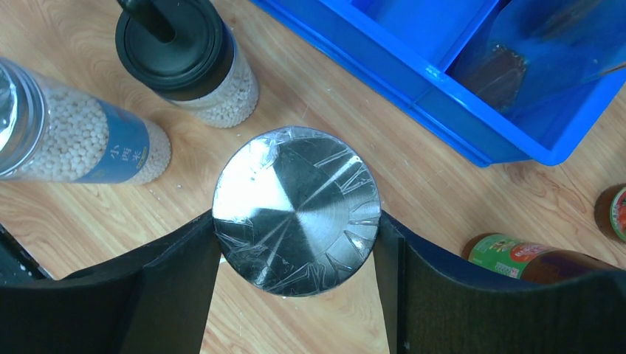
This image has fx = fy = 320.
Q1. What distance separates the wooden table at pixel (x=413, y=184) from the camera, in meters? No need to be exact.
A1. 0.28 meters.

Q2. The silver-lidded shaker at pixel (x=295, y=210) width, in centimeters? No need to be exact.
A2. 7 centimeters.

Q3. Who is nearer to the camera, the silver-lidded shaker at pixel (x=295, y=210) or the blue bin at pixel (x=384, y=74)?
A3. The silver-lidded shaker.

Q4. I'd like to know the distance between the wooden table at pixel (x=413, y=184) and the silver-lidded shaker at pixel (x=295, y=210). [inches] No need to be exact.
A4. 7 inches.

